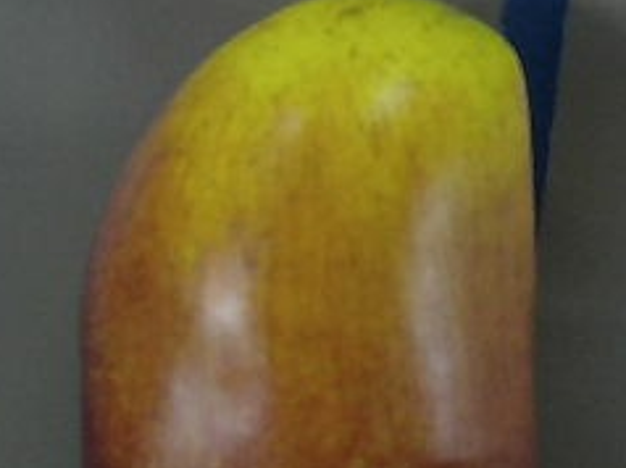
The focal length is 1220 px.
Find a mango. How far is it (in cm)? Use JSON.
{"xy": [311, 414], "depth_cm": 14.0}
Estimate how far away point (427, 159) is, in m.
0.14
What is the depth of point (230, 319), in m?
0.14
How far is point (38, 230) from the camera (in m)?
0.20
